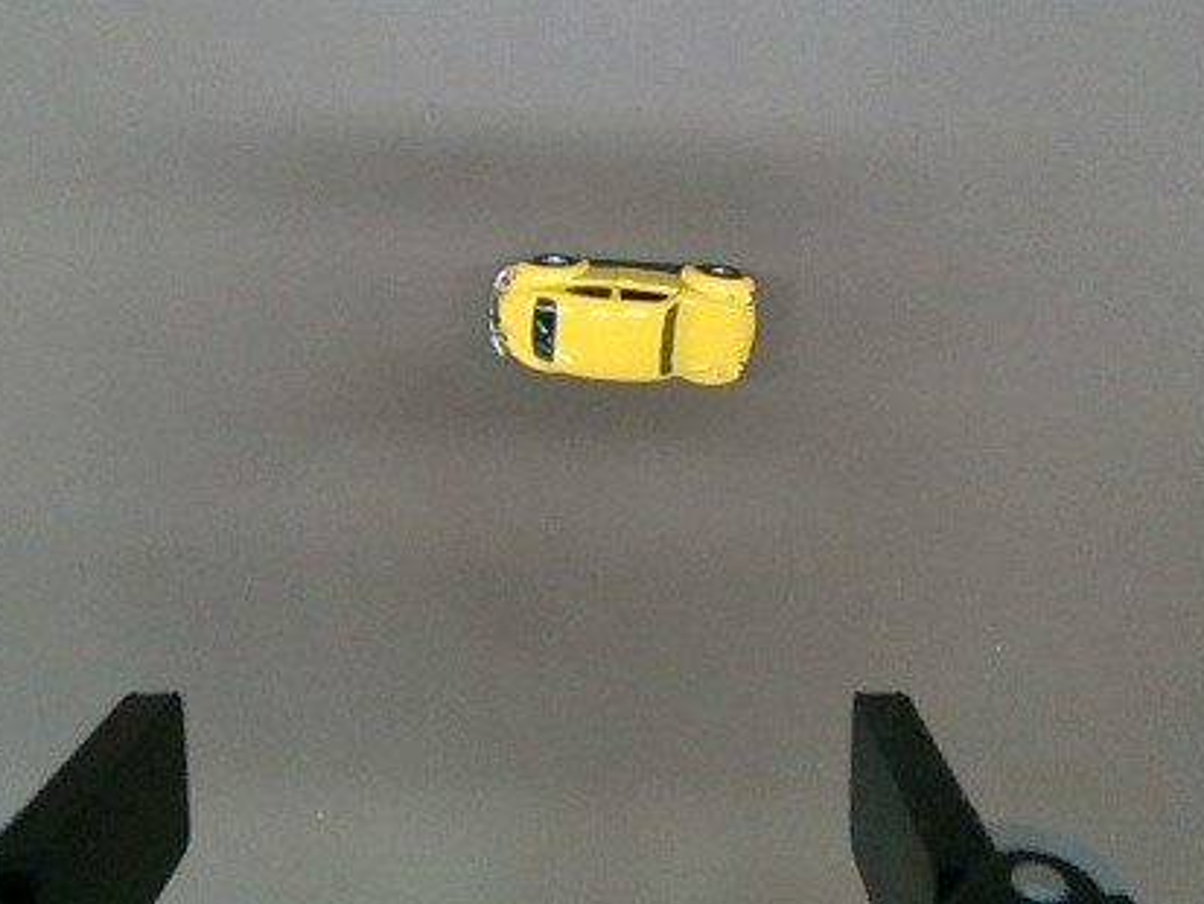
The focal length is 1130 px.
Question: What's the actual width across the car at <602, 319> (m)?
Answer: Approximately 0.049 meters.

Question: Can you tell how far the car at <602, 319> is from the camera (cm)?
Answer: Roughly 44.5 centimeters.

